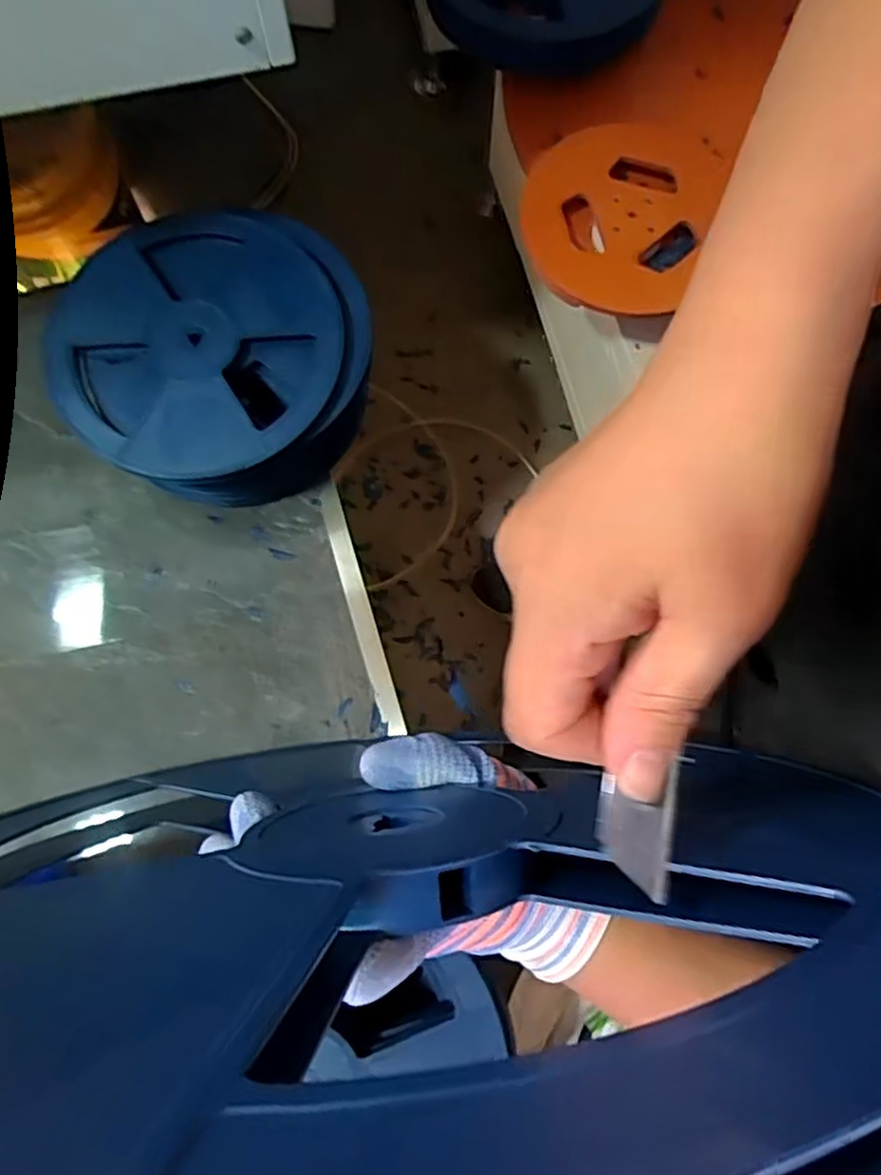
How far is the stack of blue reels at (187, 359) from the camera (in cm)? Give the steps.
Edges: (44, 359), (371, 359)
Real size ~ 38.8 cm
Apparent size = 371 - 44 = 327 px
Focal length ~ 710 px
Depth = focal length * real size / apparent size = 710 * 38.8 / 327 = 84.2 cm
